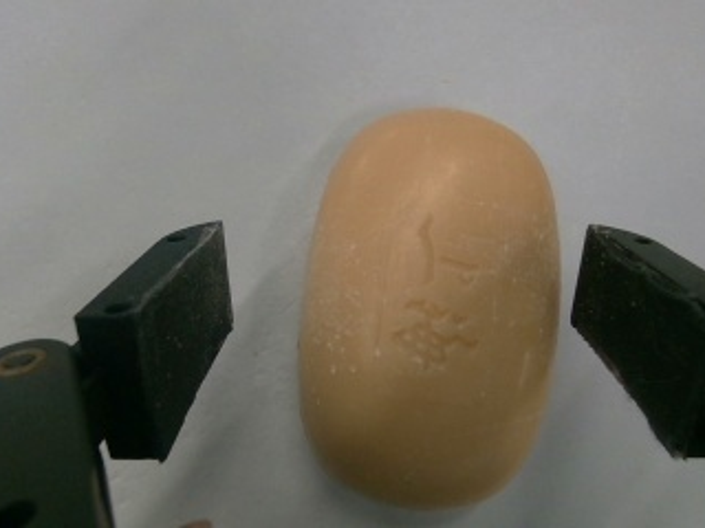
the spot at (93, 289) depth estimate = 12.8 centimeters
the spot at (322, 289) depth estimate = 10.8 centimeters
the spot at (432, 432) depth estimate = 9.9 centimeters
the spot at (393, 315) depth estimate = 10.1 centimeters
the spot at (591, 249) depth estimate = 9.6 centimeters
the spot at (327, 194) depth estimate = 11.7 centimeters
